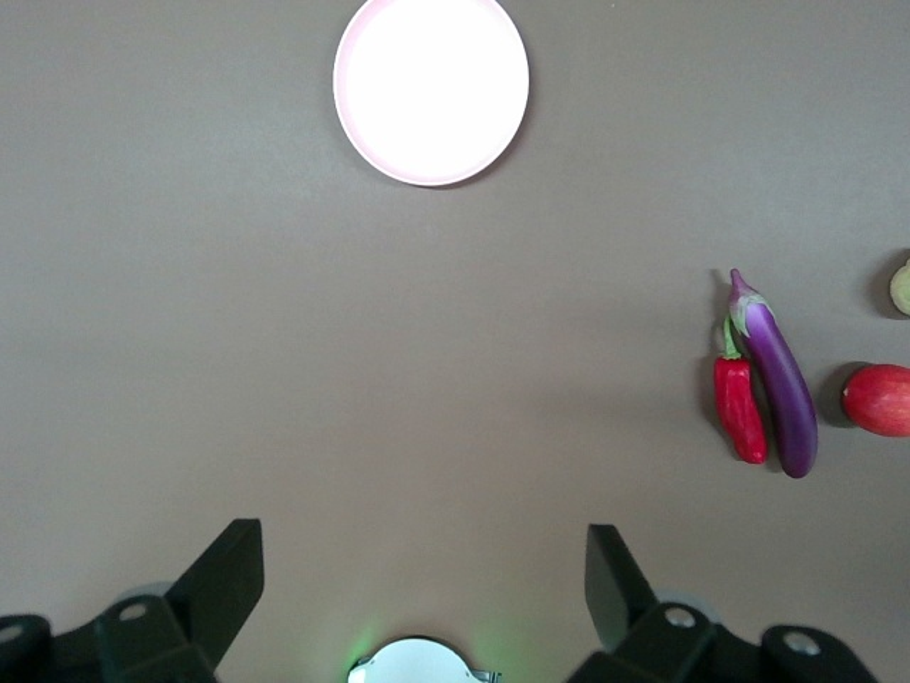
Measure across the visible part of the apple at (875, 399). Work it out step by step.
True span ≈ 7.1 cm
Edges: (875, 364), (875, 433)
Span in the image = 433 − 364 = 69 px
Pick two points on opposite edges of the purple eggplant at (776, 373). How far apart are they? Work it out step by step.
True span ≈ 22.3 cm
Edges: (745, 282), (810, 470)
Span in the image = √((810 − 745)² + (470 − 282)²) = 199 px
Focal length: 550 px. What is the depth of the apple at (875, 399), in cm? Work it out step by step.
Depth = focal length × true span / span in the image = 550 × 7.1 / 69 = 56.6 cm
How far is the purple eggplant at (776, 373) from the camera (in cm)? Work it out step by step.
Depth = focal length × true span / span in the image = 550 × 22.3 / 199 = 61.6 cm
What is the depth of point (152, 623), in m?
0.101
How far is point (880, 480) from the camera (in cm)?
63.7
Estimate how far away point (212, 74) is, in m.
0.587
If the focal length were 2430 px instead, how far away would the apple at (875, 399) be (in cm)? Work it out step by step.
Depth = focal length × true span / span in the image = 2430 × 7.1 / 69 = 250.0 cm
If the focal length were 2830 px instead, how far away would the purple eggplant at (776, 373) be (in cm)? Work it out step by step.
Depth = focal length × true span / span in the image = 2830 × 22.3 / 199 = 317.1 cm
